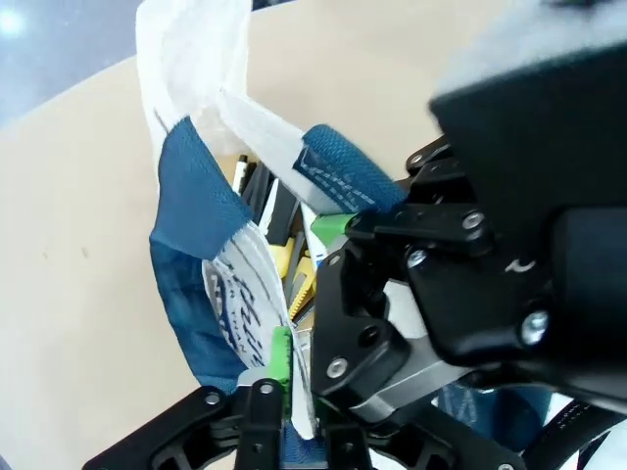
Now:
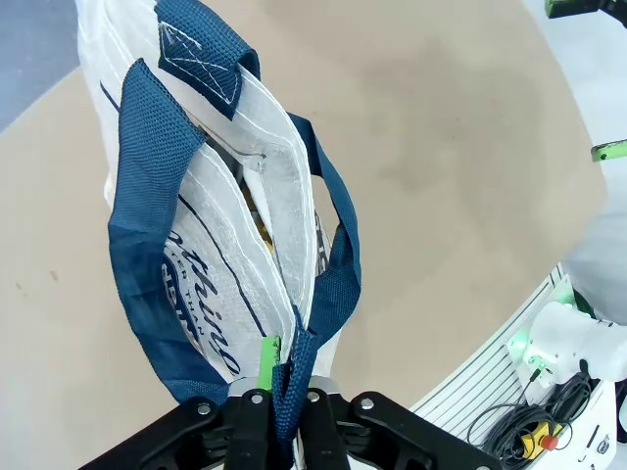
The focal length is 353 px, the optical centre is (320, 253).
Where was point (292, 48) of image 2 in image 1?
[343, 90]
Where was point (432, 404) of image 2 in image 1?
hidden
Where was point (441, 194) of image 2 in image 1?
hidden
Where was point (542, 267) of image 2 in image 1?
hidden
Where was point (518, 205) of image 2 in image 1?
hidden
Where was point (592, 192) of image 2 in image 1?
hidden
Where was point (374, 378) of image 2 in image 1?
hidden
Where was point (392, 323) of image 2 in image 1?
hidden
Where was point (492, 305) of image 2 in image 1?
hidden
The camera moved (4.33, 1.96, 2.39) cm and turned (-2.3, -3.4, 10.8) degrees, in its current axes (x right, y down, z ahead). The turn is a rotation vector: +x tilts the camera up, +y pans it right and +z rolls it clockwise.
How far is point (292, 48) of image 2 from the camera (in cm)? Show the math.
In image 1: (343, 90)
Lens distortion: too large to triangulate
Depth by eye: about 35.0 cm
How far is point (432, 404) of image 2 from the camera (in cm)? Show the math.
In image 1: hidden, so can't triangulate
Depth by eye: about 53.4 cm
